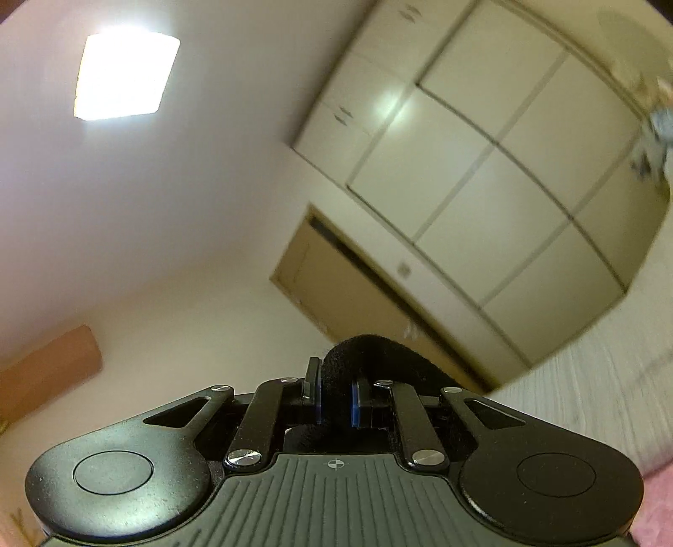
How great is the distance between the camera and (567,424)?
0.617 meters

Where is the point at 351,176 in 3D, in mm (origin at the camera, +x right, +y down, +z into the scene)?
(145, -850, 2175)

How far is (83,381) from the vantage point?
1.580m

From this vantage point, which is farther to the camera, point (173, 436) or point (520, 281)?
point (520, 281)

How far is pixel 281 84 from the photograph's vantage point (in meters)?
1.809

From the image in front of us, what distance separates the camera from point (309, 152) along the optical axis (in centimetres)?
227.8

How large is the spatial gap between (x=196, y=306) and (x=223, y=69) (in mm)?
1820

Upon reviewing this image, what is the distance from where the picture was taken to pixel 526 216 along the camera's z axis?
1635mm

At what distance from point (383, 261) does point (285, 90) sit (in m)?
1.468

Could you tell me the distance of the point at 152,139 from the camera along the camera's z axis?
145.7 cm

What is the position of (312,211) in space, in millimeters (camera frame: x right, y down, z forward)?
(-149, -648, 2439)

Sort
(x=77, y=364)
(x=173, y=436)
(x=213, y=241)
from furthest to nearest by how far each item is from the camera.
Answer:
1. (x=213, y=241)
2. (x=77, y=364)
3. (x=173, y=436)

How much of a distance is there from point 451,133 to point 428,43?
674mm

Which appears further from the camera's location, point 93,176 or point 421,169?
point 421,169

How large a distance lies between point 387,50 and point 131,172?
6.161ft

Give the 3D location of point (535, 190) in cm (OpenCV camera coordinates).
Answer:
(126.0, -62.9, 154.7)

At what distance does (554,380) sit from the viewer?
0.813m

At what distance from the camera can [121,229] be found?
1.716 m

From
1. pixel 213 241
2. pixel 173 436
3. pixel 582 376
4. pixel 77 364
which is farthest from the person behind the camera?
pixel 213 241

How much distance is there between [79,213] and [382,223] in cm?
204.2

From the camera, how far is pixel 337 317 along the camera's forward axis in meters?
2.607

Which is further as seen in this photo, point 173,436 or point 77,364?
point 77,364

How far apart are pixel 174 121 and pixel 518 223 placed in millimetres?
2201
